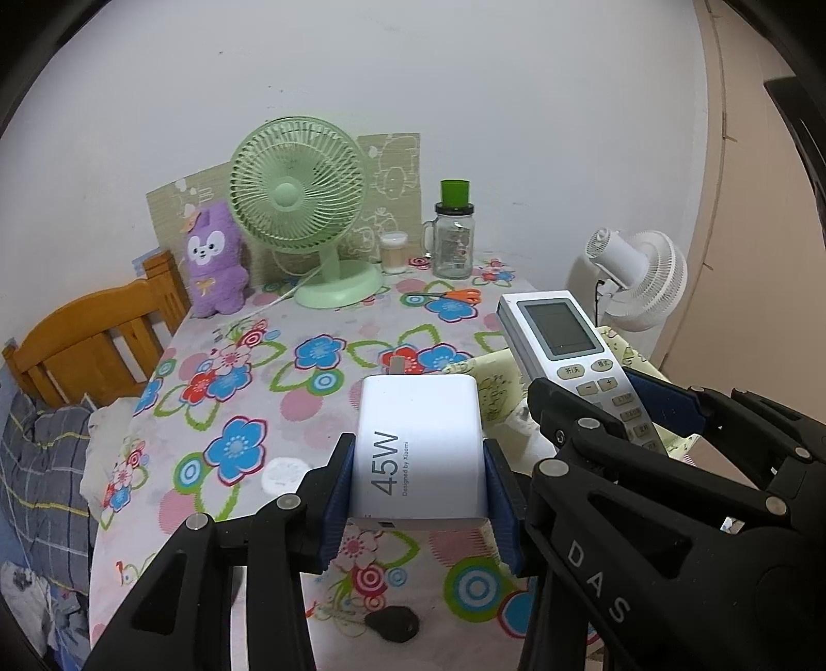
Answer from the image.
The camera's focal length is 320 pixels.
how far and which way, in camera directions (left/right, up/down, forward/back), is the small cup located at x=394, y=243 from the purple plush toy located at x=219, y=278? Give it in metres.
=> right by 0.323 m, up by 0.072 m, forward by 0.085 m
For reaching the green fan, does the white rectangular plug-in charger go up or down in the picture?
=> up
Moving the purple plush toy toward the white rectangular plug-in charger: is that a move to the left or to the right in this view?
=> right
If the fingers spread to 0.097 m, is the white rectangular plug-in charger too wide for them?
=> no
